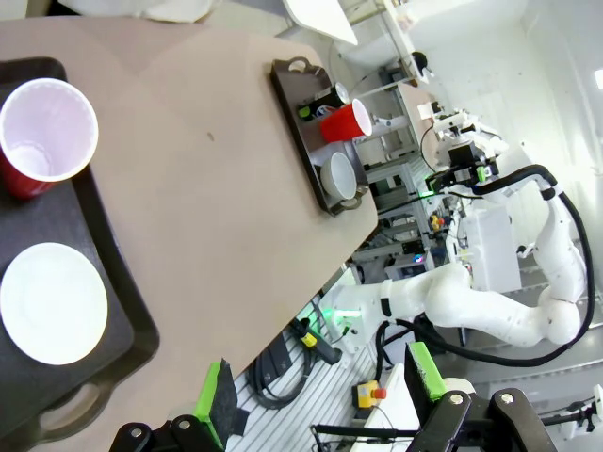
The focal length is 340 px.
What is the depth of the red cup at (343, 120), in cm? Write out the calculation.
Physical span ≈ 7.9 cm
Edges: (338, 110), (352, 138)
Span in pixels = sqrt((352 - 338)^2 + (138 - 110)^2) = 31 px
Distance from the camera = focal length * physical span / span in pixels = 340 * 7.9 / 31 = 86.6 cm
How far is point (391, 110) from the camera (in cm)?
335.4
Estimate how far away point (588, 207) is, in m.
2.922
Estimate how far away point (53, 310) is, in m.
0.285
